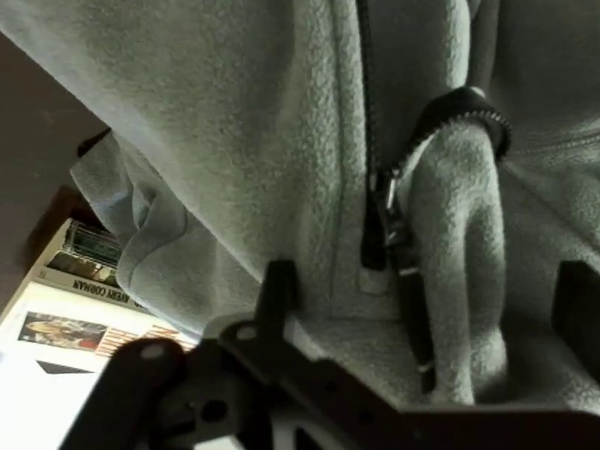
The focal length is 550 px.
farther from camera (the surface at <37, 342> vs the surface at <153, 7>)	surface at <37, 342>
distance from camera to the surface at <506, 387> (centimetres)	16
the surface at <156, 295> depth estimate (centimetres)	28
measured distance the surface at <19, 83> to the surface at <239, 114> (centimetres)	22
